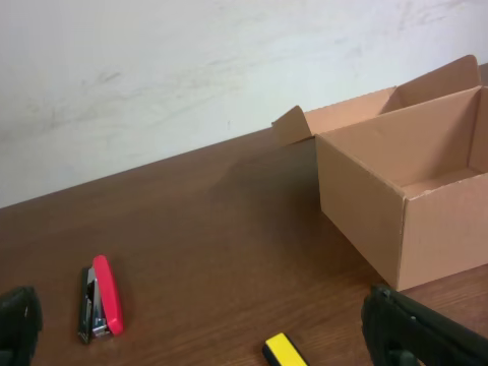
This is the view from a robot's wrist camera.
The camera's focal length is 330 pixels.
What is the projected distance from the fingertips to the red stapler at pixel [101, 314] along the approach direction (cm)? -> 15.6 cm
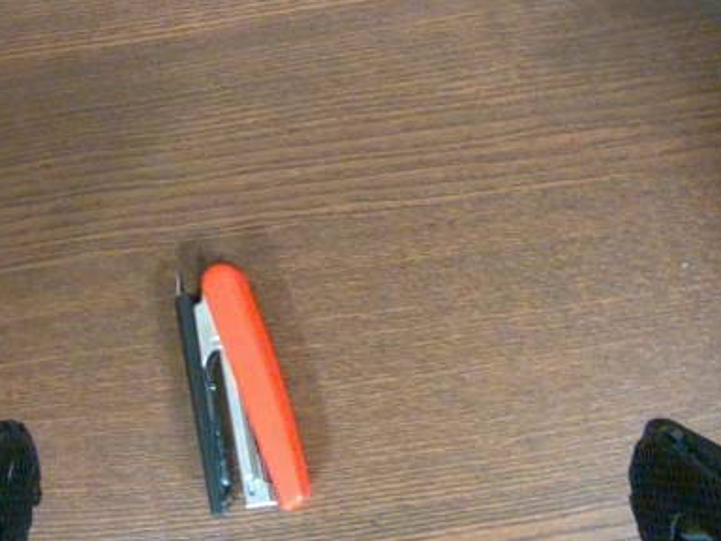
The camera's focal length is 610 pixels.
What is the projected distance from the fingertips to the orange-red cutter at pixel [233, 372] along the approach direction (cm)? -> 13.3 cm
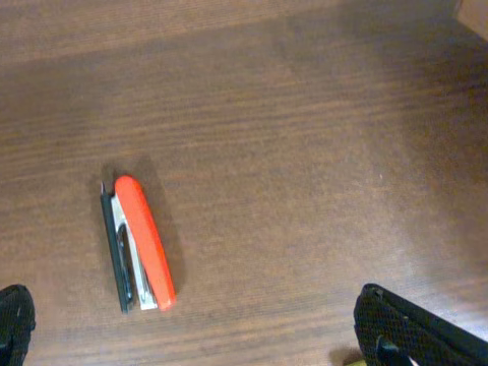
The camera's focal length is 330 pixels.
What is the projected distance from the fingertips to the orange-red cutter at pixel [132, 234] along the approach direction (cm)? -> 13.7 cm
